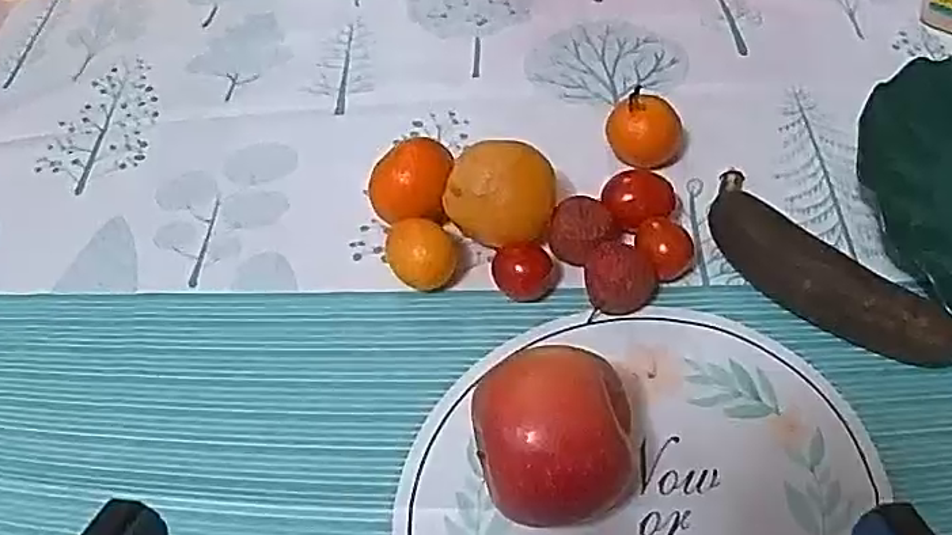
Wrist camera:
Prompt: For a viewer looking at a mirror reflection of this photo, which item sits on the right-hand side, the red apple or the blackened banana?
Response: The red apple.

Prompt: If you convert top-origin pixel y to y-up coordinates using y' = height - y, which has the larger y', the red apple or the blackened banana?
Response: The blackened banana.

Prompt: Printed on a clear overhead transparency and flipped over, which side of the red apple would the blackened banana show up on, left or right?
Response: Left.

